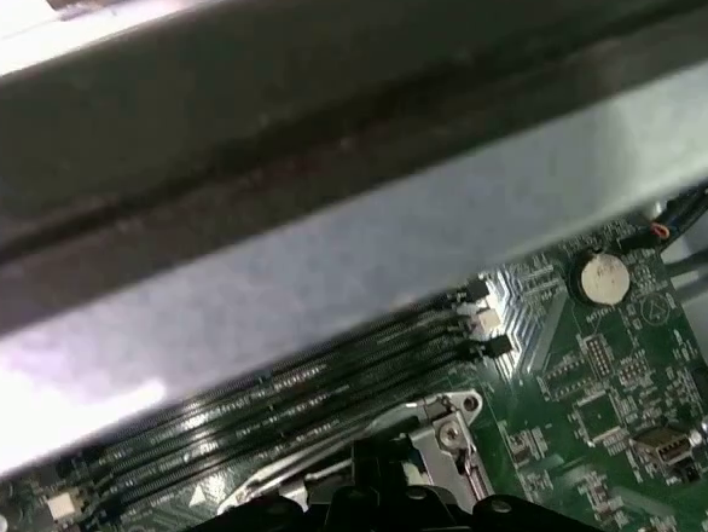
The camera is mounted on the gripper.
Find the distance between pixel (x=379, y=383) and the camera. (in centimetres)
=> 17.2
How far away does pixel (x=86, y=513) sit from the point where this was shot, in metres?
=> 0.146
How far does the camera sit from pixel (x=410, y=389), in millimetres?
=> 173
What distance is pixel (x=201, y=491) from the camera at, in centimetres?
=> 16.3
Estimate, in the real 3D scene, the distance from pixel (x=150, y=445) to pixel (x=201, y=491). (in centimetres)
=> 2.4
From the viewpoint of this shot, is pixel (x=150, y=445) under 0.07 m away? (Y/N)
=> N
